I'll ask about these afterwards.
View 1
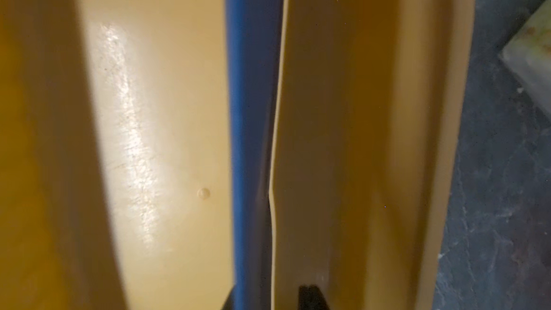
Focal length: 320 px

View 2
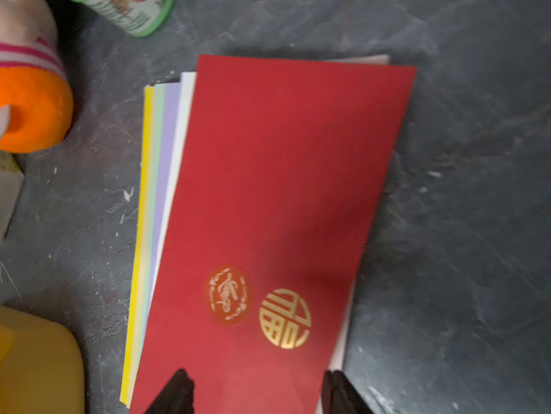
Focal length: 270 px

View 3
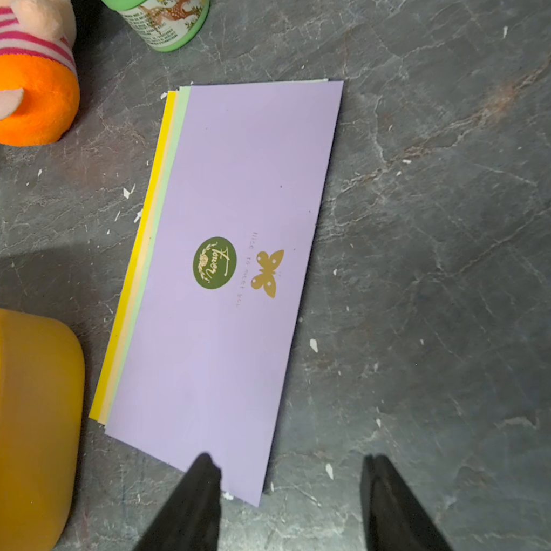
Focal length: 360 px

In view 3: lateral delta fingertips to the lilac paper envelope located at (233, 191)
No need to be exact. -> 0.04 m to the left
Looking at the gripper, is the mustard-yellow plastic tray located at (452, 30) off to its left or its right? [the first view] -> right
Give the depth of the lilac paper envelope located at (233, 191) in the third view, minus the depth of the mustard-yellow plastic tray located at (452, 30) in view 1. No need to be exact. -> 0.15 m
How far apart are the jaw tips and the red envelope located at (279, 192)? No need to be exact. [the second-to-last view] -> 0.08 m
